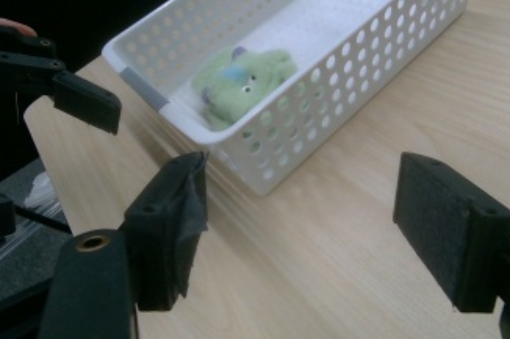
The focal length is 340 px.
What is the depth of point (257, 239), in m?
0.24
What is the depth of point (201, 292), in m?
0.23
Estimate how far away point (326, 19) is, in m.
0.38
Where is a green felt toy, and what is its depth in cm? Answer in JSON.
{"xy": [244, 74], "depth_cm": 28.4}
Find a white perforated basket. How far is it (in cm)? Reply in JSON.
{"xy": [352, 47], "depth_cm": 23.0}
